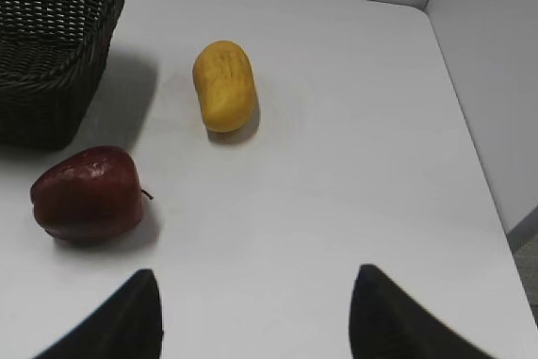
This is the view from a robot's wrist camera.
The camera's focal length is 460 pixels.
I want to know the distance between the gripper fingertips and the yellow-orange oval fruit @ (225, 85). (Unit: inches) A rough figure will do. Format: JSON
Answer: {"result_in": 14}
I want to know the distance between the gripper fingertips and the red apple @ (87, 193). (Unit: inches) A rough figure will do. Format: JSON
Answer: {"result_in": 10}
